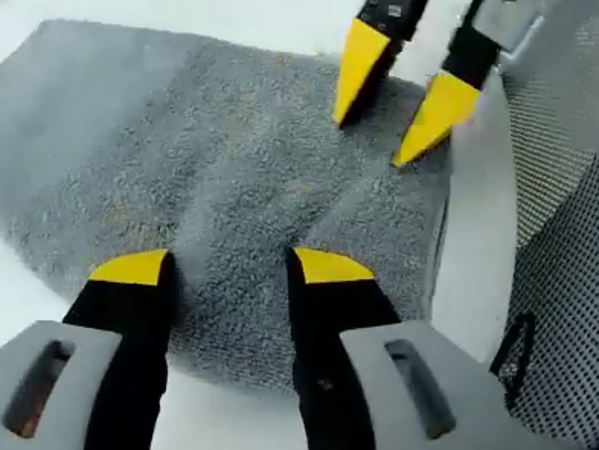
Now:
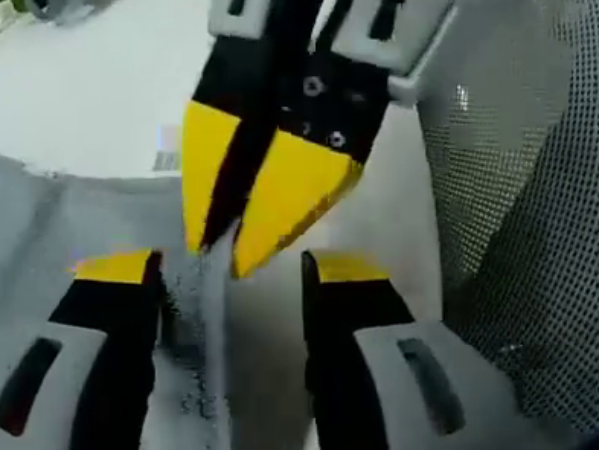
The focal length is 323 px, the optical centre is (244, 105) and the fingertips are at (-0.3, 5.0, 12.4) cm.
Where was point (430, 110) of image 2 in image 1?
[512, 82]
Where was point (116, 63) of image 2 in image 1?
out of view
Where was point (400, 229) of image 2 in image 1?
[481, 172]
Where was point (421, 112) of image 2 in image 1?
[505, 82]
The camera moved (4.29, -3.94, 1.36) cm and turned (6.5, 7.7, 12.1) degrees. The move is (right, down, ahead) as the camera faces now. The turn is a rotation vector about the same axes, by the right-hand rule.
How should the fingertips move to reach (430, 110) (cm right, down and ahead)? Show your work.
In image 1: (512, 82)
Lens distortion: too large to triangulate
Estimated depth: about 20.6 cm
Right of the camera: about 13.5 cm
Down from the camera: about 0.4 cm
From the fingertips = (right, down, depth) - fingertips = (13.5, 0.4, 20.6) - (-0.3, 5.0, 12.4) = (13.8, -4.6, 8.2) cm
Would closing now pinch that exact spot? no
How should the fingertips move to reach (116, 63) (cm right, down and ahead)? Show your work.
In image 1: out of view, so can't triangulate
Estimated depth: about 33.0 cm
Right of the camera: about -13.9 cm
Down from the camera: about -4.6 cm
From the fingertips = (right, down, depth) - fingertips = (-13.9, -4.6, 33.0) - (-0.3, 5.0, 12.4) = (-13.6, -9.6, 20.6) cm
Would closing now pinch that exact spot? no
